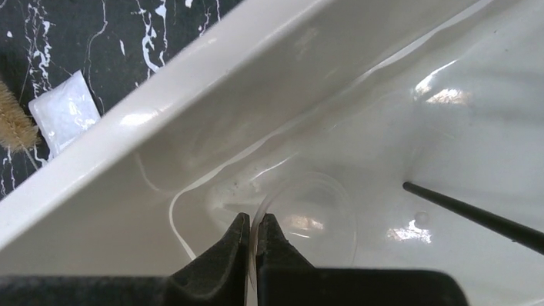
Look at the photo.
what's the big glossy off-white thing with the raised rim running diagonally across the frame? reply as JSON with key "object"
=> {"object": "tub"}
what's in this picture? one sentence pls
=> A dark gripper at the bottom edge is holding a clear, round-edged item over a glossy off-white container on a black, white-veined surface.
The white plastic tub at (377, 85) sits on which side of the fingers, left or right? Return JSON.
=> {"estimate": "right"}
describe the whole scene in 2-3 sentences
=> Close-up looking into a shiny off-white tub, with the black gripper at the bottom holding something transparent with a curved rim. A thin dark rod comes in from the right side. Outside the tub at upper left there's a black marble-patterned surface with a small whitish packet-like item and a tan bristly thing at the left edge.
